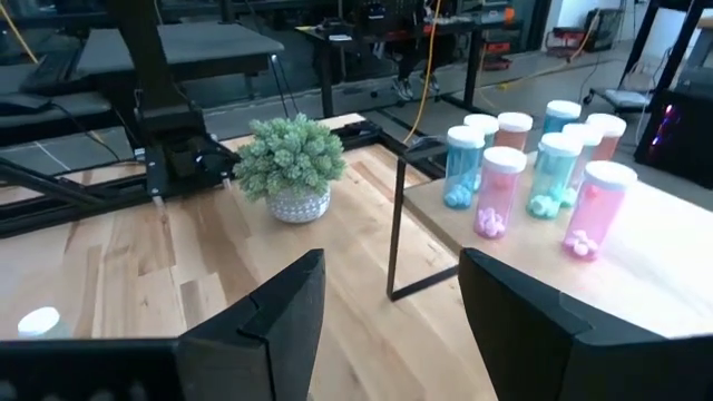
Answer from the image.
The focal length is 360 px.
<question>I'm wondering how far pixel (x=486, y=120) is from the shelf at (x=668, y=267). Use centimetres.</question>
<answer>About 15.6 centimetres</answer>
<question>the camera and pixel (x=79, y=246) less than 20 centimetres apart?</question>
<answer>No</answer>
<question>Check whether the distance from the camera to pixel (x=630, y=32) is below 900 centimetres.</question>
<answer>Yes</answer>
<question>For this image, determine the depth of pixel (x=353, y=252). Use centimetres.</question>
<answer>About 47.0 centimetres</answer>
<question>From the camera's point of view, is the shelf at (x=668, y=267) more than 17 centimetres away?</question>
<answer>Yes</answer>
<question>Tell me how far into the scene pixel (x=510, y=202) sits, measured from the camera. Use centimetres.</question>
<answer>About 24.4 centimetres</answer>
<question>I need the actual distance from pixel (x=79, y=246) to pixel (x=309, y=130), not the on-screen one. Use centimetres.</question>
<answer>About 35.1 centimetres</answer>
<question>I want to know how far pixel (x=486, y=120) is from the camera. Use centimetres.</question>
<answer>About 28.6 centimetres</answer>
